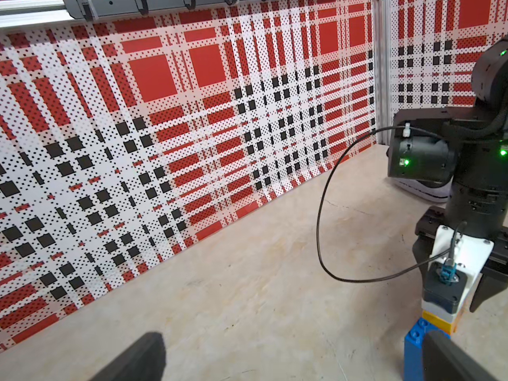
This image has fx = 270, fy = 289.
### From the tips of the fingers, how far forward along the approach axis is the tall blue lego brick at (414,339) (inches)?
4.5 in

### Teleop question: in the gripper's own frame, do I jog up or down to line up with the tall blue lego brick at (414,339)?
Down

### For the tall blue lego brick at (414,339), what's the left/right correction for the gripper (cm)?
Right: 12.4 cm

